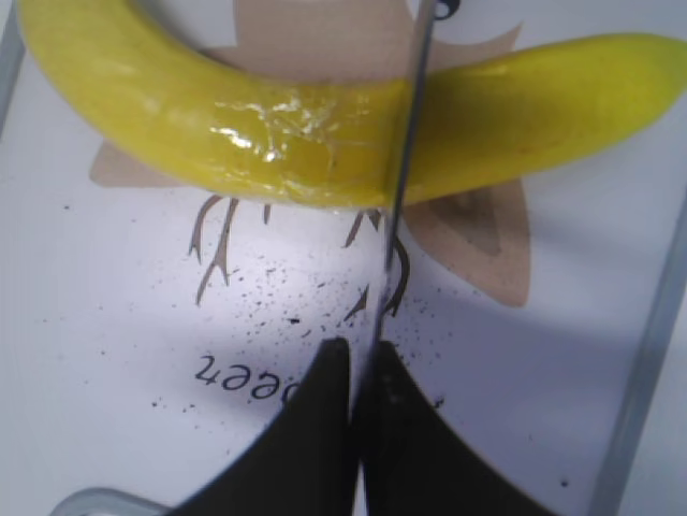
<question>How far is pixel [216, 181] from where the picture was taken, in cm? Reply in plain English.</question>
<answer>The estimated depth of pixel [216, 181] from the camera is 12 centimeters.</answer>
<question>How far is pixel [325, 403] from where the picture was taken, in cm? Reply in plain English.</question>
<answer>The estimated depth of pixel [325, 403] from the camera is 9 centimeters.</answer>
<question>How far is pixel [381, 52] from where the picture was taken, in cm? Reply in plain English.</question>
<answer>The estimated depth of pixel [381, 52] from the camera is 15 centimeters.</answer>
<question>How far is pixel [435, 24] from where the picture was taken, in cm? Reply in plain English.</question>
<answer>The estimated depth of pixel [435, 24] from the camera is 15 centimeters.</answer>
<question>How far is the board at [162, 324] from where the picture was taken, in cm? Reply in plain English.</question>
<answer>The estimated depth of the board at [162, 324] from the camera is 15 centimeters.</answer>
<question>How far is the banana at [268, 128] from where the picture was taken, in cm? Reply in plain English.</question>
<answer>The estimated depth of the banana at [268, 128] from the camera is 12 centimeters.</answer>
